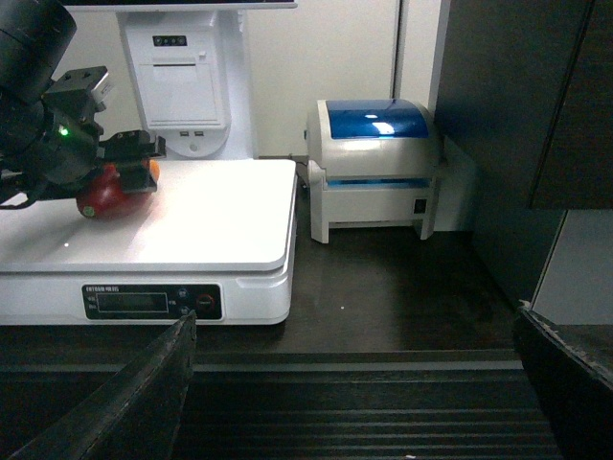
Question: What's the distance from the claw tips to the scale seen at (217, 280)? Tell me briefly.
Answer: Distance is 27.2 cm.

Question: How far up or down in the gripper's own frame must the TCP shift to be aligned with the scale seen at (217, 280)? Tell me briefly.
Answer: Shift 14.1 cm down.

